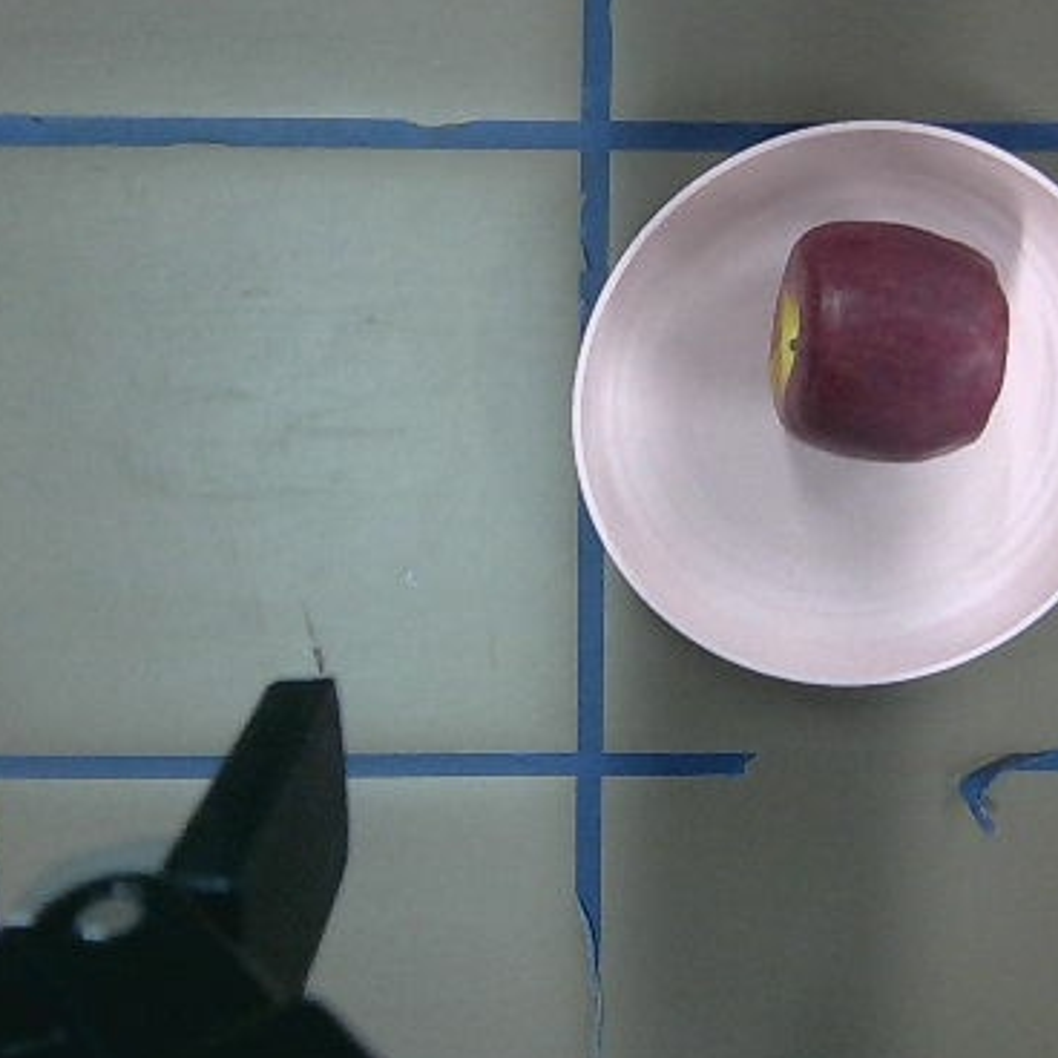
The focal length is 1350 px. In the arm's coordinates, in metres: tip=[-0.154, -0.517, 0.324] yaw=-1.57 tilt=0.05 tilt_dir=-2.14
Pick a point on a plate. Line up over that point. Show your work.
Plate: pixel (817, 567)
Spot straight below the gripper: (663, 281)
Gap right in the picture ~ 0.056 m
Gap up in the picture ~ -0.109 m
Picture right, in the arm's axes = (cos(yaw), sin(yaw)) = (cos(-1.57), sin(-1.57)) = (0.001, -1.000)
Picture up, in the arm's axes = (-sin(yaw), cos(yaw)) = (1.000, 0.001)
Move = gap right * picture right + gap up * picture up = 0.056 * (0.001, -1.000) + (-0.109) * (1.000, 0.001) = (-0.109, -0.056) m
Goal = tip + move = (-0.154, -0.517) + (-0.109, -0.056) = (-0.263, -0.573) m
Length of the move = sqrt((-0.109)**2 + (-0.056)**2) = 0.123 m
Already lined up (within 0.02 m)? 0.123 >= 0.02, so no
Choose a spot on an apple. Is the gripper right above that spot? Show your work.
Apple: pixel (889, 326)
Spot straight below the gripper: (663, 281)
Gap right in the picture ~ 0.065 m
Gap up in the picture ~ -0.004 m
Picture right, in the arm's axes = (cos(yaw), sin(yaw)) = (cos(-1.57), sin(-1.57)) = (0.001, -1.000)
Picture up, in the arm's axes = (-sin(yaw), cos(yaw)) = (1.000, 0.001)
Move = gap right * picture right + gap up * picture up = 0.065 * (0.001, -1.000) + (-0.004) * (1.000, 0.001) = (-0.004, -0.065) m
Goal = tip + move = (-0.154, -0.517) + (-0.004, -0.065) = (-0.158, -0.582) m
Length of the move = sqrt((-0.004)**2 + (-0.065)**2) = 0.065 m
Lined up (within 0.02 m)? 0.065 >= 0.02, so no
